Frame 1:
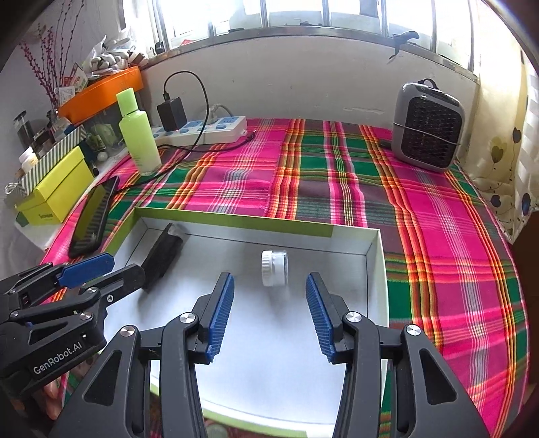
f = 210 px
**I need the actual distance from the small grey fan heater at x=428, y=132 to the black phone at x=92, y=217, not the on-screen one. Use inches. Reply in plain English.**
The vector from the small grey fan heater at x=428, y=132 to the black phone at x=92, y=217 has a length of 20.4 inches.

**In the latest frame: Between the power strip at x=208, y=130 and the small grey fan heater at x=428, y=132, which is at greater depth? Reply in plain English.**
Between the power strip at x=208, y=130 and the small grey fan heater at x=428, y=132, the object deeper in the scene is the power strip.

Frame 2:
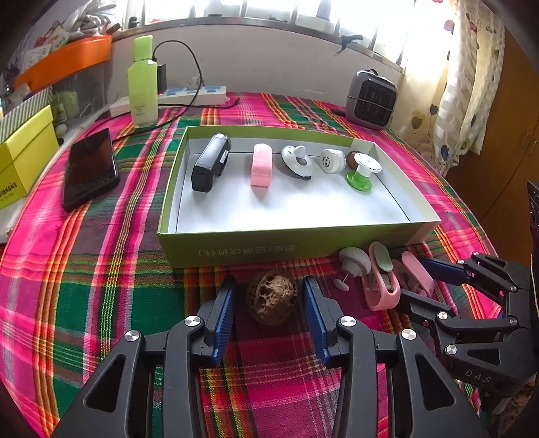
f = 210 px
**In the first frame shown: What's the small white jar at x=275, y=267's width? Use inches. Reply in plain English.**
The small white jar at x=275, y=267 measures 0.7 inches across.

